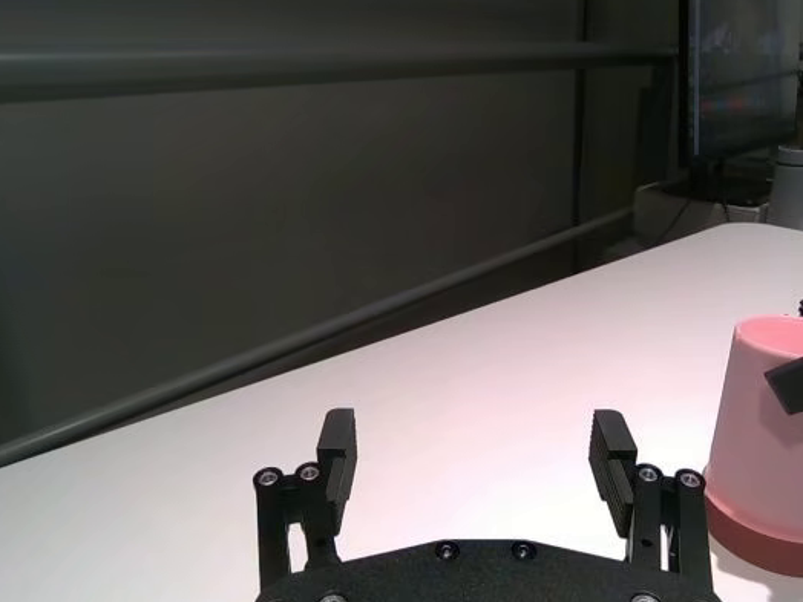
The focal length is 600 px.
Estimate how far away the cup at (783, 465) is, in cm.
26.7
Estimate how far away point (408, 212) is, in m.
1.136
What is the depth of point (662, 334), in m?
0.504
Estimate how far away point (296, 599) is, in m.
0.096
